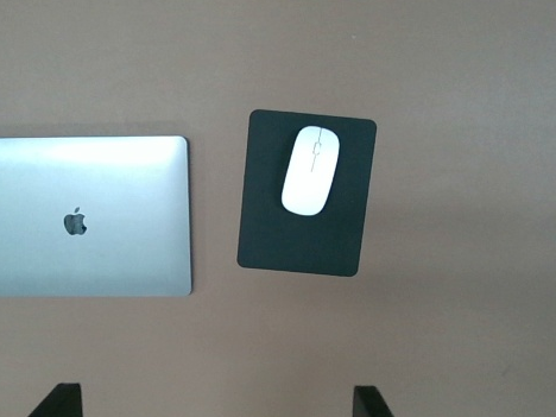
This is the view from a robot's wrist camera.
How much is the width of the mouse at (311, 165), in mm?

approx. 57 mm

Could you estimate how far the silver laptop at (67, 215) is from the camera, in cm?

approx. 60.6 cm

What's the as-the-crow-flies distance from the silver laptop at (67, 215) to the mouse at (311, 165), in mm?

approx. 325 mm

